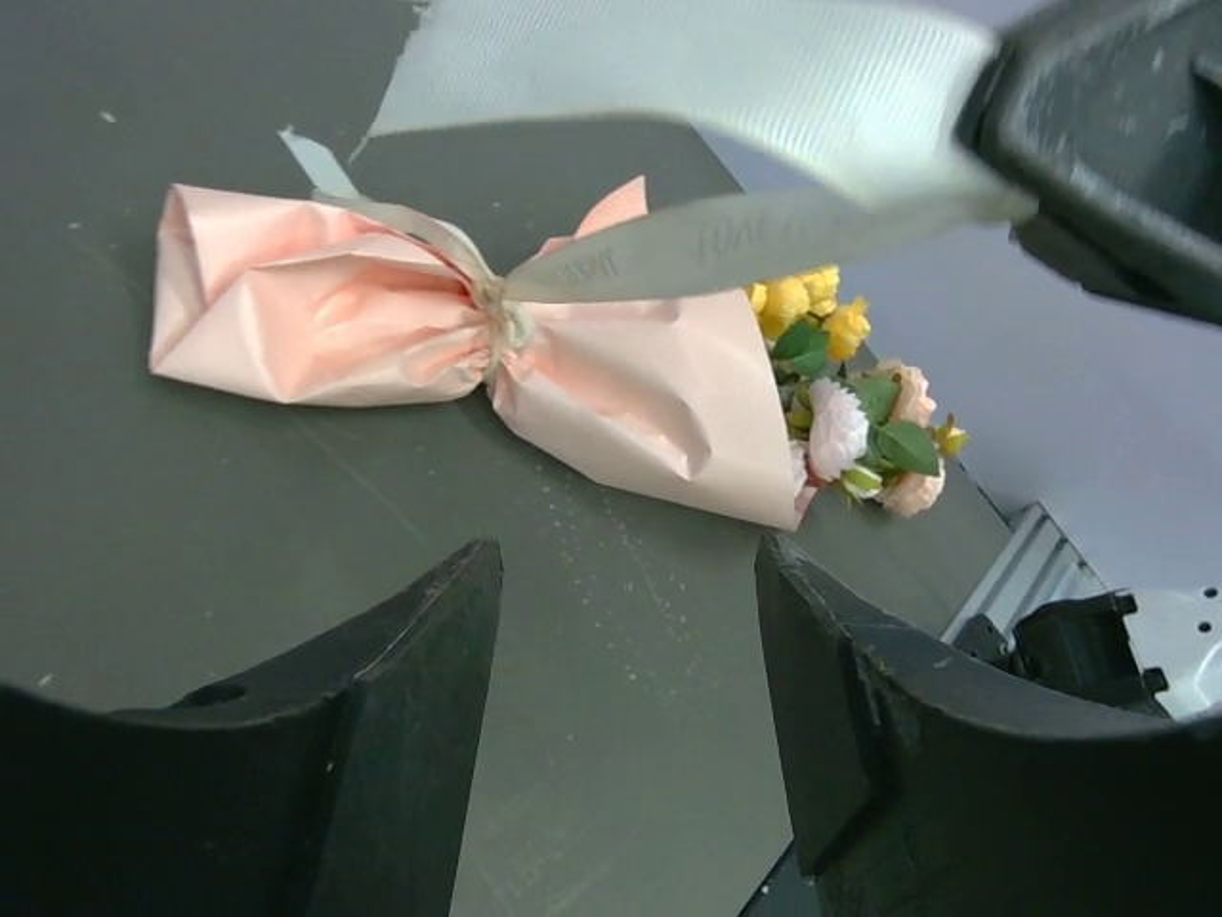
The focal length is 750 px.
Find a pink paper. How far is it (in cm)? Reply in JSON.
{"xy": [291, 300], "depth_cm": 39.5}
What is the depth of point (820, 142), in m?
0.09
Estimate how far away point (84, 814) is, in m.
0.04
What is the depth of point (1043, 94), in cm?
9.5
